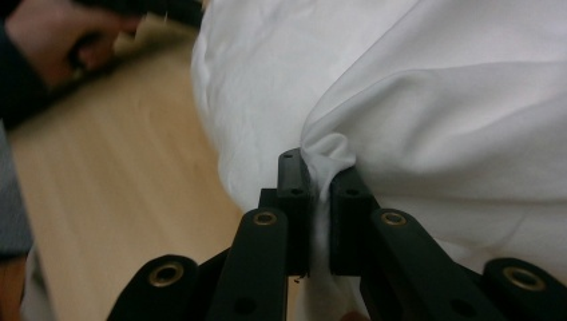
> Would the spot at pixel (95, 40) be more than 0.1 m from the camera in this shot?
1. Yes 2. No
1
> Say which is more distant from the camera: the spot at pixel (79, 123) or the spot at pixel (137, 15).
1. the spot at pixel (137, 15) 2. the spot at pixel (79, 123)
2
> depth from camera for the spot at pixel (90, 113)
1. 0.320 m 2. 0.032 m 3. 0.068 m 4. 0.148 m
1
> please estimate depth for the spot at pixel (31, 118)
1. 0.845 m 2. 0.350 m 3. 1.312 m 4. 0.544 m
2
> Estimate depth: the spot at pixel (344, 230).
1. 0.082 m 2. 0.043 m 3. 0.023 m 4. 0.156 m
1
